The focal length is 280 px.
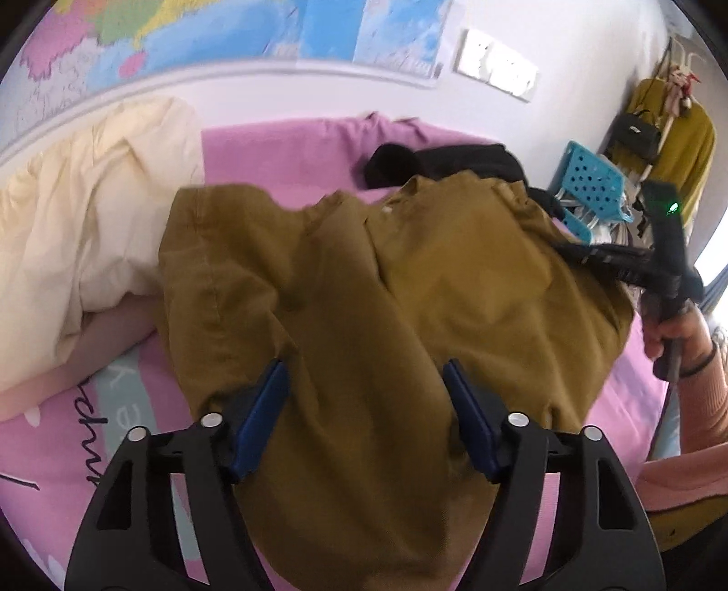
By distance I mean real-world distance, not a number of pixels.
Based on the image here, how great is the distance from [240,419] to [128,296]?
0.128 meters

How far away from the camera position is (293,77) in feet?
0.883

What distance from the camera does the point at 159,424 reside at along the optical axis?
0.383 ft

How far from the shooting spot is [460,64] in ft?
1.078

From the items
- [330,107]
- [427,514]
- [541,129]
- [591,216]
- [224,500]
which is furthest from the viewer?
[591,216]

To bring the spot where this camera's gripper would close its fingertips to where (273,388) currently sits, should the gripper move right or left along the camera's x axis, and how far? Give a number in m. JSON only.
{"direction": "left", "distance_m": 0.032}

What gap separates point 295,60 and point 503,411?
1.298 feet

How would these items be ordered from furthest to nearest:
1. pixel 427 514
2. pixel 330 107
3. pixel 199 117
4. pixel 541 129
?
pixel 541 129 > pixel 330 107 > pixel 199 117 > pixel 427 514

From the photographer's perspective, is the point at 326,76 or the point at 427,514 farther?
the point at 326,76

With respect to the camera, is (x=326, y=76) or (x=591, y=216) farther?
(x=591, y=216)

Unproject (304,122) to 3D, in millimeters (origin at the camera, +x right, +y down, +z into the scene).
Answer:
(-80, -228, 314)

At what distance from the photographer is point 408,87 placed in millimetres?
342

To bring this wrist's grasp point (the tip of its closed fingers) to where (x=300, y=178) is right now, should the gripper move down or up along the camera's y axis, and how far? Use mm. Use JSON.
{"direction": "up", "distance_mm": 193}

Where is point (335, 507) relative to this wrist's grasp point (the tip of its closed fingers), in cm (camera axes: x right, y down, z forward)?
(-1.0, 3.9, -5.1)

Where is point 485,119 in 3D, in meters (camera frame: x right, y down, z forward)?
(0.235, -0.347, 0.436)

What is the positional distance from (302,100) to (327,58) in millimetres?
69

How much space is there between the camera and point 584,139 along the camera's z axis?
2.026 feet

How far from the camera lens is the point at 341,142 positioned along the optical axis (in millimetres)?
352

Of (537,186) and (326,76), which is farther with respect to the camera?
(537,186)

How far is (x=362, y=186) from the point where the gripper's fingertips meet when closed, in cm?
33.4

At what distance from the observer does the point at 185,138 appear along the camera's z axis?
168 millimetres

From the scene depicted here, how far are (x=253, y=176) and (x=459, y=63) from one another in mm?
376

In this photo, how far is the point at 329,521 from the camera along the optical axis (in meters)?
0.075

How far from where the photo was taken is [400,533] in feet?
0.240

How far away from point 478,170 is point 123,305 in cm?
48.5

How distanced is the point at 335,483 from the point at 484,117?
594mm

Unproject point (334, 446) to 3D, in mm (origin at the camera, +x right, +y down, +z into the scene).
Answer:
(-11, 55, 93)
